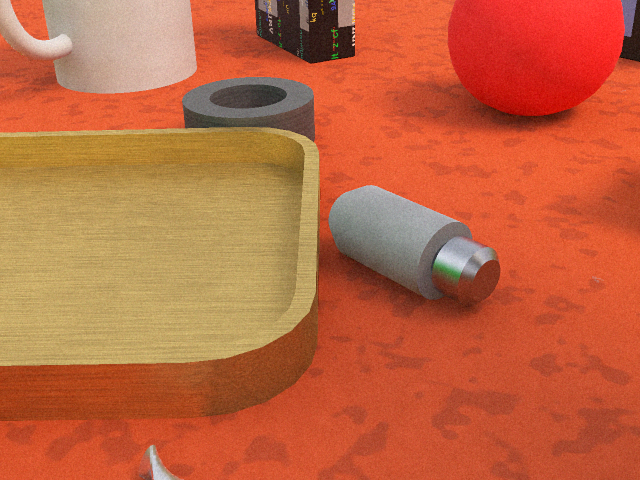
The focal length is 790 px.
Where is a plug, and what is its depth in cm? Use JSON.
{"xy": [413, 245], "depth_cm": 20.9}
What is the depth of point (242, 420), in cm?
17.7
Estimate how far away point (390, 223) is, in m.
0.217
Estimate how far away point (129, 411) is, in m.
0.178
